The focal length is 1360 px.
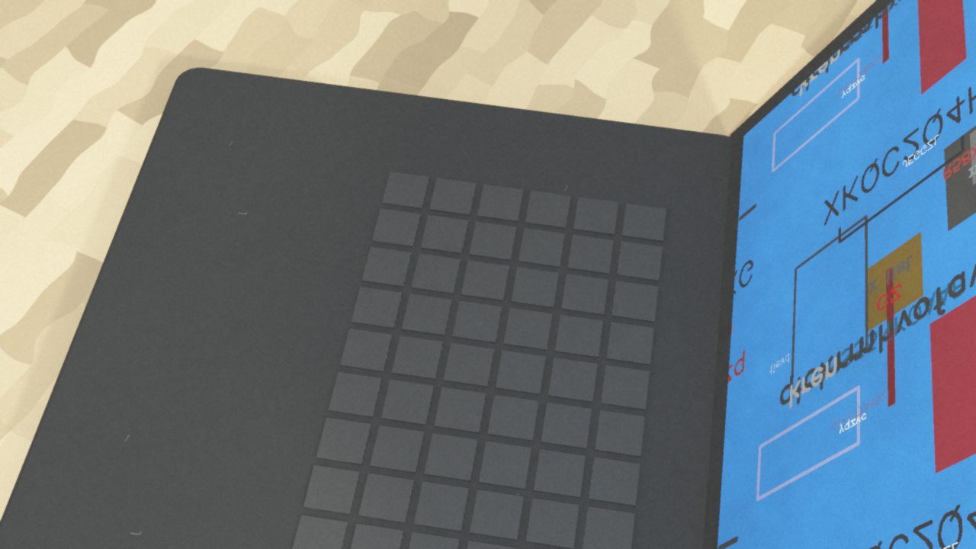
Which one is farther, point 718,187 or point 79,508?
point 718,187

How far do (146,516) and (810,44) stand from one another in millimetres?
352

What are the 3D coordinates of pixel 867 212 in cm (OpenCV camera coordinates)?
(12.3, -2.0, 44.3)

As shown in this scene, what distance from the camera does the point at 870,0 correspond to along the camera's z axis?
628mm

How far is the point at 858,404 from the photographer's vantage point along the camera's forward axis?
406 millimetres

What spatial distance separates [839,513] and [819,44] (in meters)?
0.281

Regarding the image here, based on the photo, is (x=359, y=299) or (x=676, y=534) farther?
(x=359, y=299)

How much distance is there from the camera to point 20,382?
0.502 meters

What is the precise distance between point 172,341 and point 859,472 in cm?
24.9

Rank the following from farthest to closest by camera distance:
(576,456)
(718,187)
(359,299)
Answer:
(718,187), (359,299), (576,456)

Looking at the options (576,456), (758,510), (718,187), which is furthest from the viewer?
(718,187)

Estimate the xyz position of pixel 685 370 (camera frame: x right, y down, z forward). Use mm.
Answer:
(72, 35, 496)

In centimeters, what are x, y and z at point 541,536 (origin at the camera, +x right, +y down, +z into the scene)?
(1.8, 8.8, 45.6)

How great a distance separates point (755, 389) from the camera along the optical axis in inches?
18.27

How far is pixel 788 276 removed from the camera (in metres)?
0.473

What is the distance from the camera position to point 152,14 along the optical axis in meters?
0.614

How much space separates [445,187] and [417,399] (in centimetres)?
9.8

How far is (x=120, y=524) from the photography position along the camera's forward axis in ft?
1.499

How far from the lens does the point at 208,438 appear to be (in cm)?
47.6

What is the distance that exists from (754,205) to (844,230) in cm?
6.9

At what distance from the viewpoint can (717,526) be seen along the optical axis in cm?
45.2

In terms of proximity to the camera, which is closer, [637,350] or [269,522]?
[269,522]

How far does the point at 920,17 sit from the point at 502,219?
0.562ft
